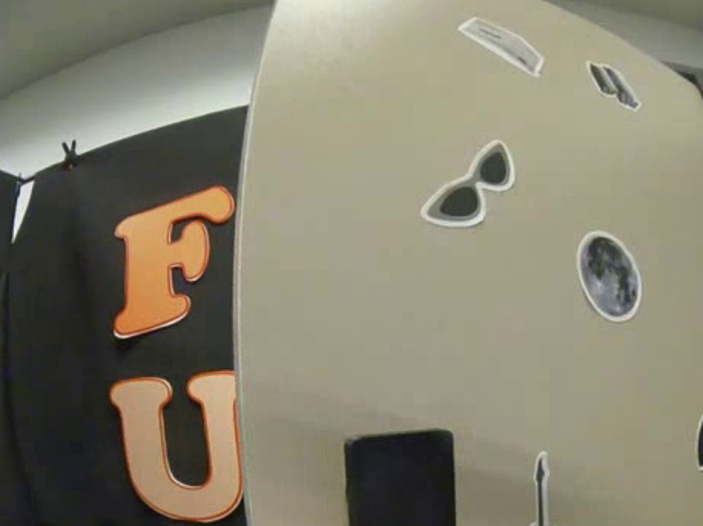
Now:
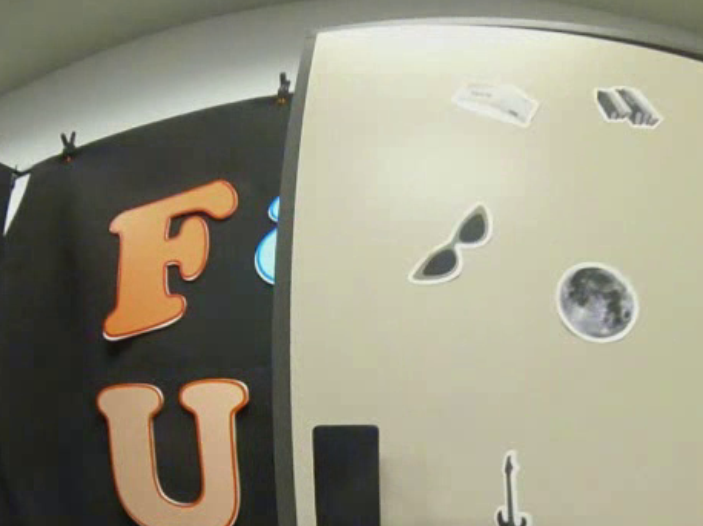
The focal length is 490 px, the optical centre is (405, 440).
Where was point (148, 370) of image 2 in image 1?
[156, 364]
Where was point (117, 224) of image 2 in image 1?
[122, 229]
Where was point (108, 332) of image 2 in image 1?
[118, 330]
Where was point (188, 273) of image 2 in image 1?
[190, 275]
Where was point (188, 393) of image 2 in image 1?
[194, 385]
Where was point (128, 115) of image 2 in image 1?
[127, 121]
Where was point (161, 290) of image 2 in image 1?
[166, 290]
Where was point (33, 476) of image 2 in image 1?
[50, 466]
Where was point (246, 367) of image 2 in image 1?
hidden
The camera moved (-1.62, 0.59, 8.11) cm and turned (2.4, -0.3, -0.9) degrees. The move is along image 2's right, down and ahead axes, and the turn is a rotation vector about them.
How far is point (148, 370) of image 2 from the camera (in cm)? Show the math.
Match in image 1: (156, 364)
Lens distortion: too large to triangulate
Depth: about 72.5 cm
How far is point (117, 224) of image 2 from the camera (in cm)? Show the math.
Match in image 1: (122, 229)
Lens distortion: too large to triangulate
Depth: about 74.3 cm
